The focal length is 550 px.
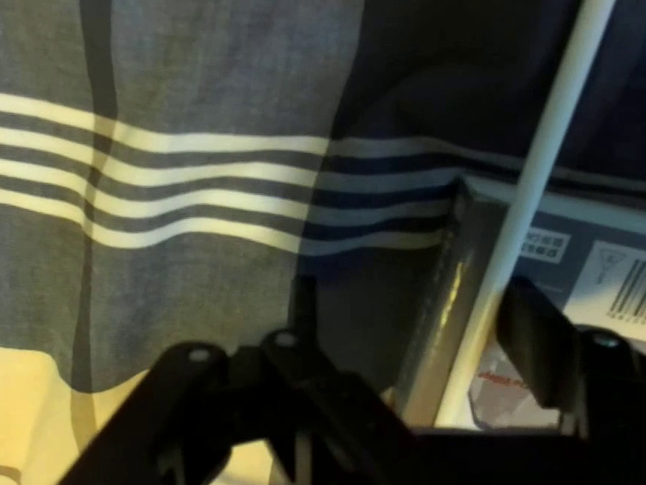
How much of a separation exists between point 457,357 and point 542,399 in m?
0.032

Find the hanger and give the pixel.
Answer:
(541, 157)

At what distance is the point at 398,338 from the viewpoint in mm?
195

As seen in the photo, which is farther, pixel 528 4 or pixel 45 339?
pixel 45 339

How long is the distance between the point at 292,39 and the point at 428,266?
0.083 meters

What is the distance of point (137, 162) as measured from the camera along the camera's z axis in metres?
0.167

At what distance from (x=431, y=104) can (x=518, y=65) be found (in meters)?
0.024

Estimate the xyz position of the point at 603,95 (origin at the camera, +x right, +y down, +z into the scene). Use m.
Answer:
(0.075, -0.039, 0.150)

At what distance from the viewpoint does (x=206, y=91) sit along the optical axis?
0.523 ft

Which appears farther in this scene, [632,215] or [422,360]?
[422,360]

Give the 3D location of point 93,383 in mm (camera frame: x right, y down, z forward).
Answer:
(-85, 52, 199)

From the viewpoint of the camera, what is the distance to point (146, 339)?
19.7cm

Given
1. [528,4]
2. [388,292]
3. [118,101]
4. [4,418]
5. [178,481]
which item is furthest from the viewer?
[4,418]

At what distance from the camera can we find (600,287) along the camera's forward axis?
0.513ft

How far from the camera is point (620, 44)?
14.2 cm

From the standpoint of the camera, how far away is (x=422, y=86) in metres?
0.154

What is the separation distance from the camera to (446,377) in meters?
0.172

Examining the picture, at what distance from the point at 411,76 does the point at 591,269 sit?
74 mm
